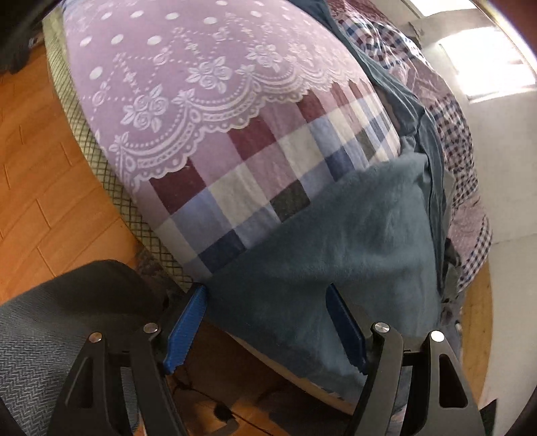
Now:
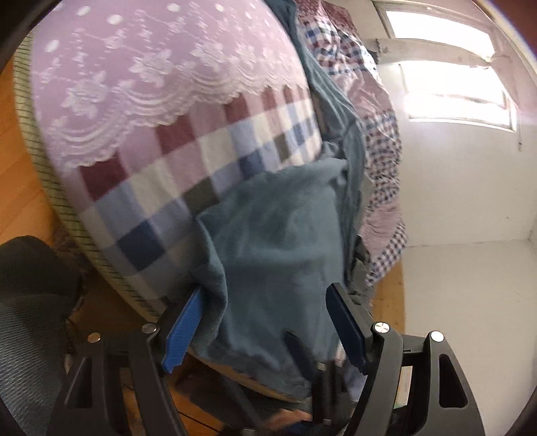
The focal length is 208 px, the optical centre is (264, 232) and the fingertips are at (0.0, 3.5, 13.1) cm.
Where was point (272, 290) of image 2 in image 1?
[373, 301]
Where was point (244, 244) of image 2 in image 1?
[343, 251]
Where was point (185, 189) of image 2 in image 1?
[273, 195]
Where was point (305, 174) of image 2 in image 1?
[394, 171]
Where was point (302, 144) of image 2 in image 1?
[383, 140]
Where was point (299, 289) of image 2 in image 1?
[398, 298]
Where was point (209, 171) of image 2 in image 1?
[297, 174]
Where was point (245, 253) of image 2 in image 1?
[345, 260]
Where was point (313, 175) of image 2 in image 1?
[401, 171]
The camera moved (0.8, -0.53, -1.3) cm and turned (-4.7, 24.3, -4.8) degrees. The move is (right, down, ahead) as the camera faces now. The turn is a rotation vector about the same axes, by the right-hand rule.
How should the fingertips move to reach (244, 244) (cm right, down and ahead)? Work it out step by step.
Match in image 1: (343, 251)
Lens distortion: small
With the camera's turn undone = (343, 251) rotated by (4.7, -24.3, 4.8) degrees = (250, 236)
Parallax in y = 236 - 244 = -8 px, too small to triangulate
Estimated depth ≈ 15.6 cm
Right of the camera = (x - centre x) × depth / focal length = (244 - 264) × 15.6 / 208 = -1.5 cm
Down from the camera = (y - centre y) × depth / focal length = (244 - 232) × 15.6 / 208 = 0.9 cm
From the fingertips = (right, down, depth) - fingertips = (-1.5, 0.9, 15.6) - (0.0, 3.5, 13.1) = (-1.5, -2.6, 2.5) cm
Between the fingers? no
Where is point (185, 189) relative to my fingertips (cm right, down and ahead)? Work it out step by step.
Match in image 1: (273, 195)
Lens distortion: too large to triangulate
Estimated depth ≈ 11.6 cm
Right of the camera ≈ -4.7 cm
Down from the camera ≈ -2.6 cm
From the fingertips = (right, down, depth) - fingertips = (-4.7, -2.6, 11.6) - (0.0, 3.5, 13.1) = (-4.7, -6.1, -1.5) cm
Between the fingers? no
